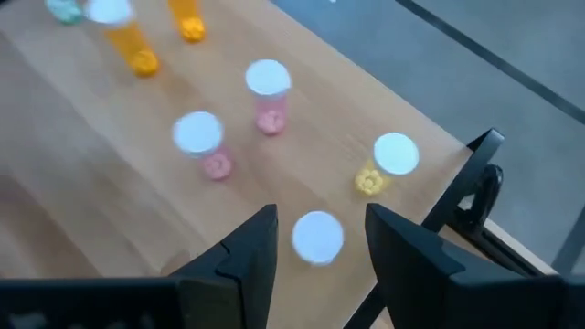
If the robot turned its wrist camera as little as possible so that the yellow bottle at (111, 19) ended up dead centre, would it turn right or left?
left

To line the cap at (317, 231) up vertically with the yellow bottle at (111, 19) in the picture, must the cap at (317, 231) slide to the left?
yes

